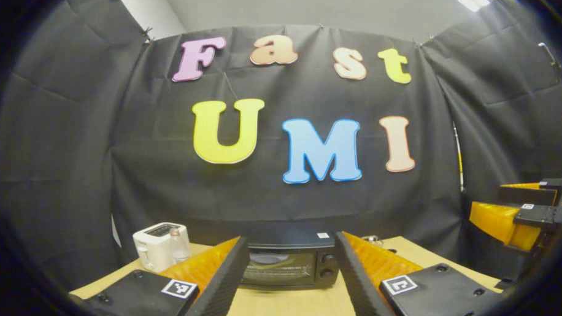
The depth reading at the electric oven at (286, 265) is 496 mm.
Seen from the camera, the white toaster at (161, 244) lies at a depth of 509 mm.
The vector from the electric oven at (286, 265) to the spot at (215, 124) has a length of 745 mm.
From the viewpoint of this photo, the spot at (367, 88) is 965 mm away.
